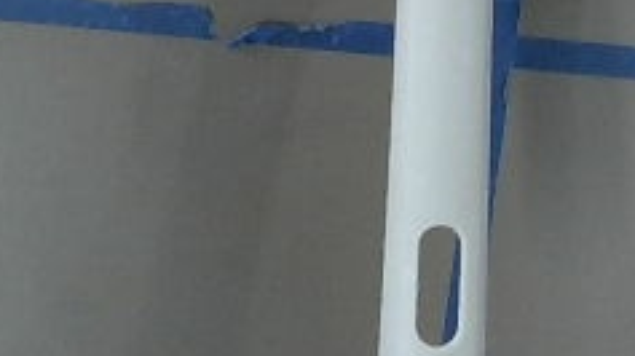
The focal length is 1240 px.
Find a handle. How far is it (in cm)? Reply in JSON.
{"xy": [438, 121], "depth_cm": 29.1}
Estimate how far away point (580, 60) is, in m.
0.36
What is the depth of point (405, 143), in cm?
29.2
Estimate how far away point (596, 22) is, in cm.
36.2
